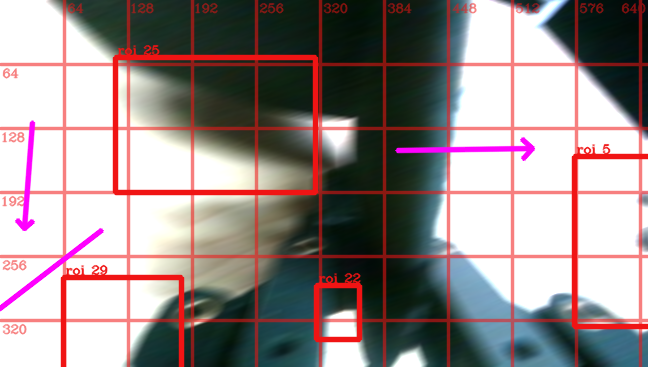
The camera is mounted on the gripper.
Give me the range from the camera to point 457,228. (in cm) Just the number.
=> 21.8
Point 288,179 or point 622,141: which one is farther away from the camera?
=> point 622,141
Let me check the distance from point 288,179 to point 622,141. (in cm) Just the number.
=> 48.9
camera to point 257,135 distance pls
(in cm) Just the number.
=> 19.4
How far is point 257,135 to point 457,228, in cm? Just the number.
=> 14.2
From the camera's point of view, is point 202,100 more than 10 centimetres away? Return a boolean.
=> True
